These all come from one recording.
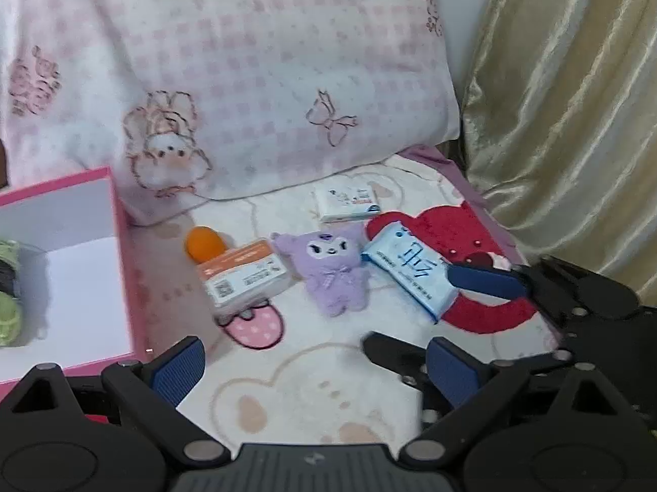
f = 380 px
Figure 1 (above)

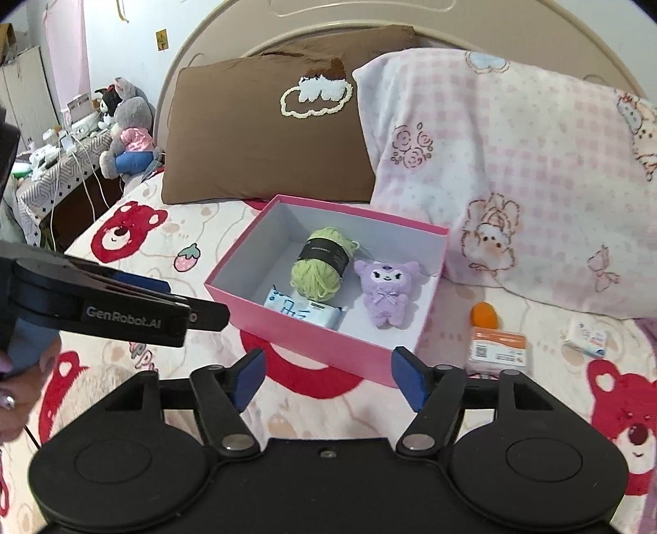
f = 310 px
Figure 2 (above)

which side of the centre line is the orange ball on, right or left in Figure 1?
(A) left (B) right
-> A
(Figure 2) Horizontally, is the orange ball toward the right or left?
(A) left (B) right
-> B
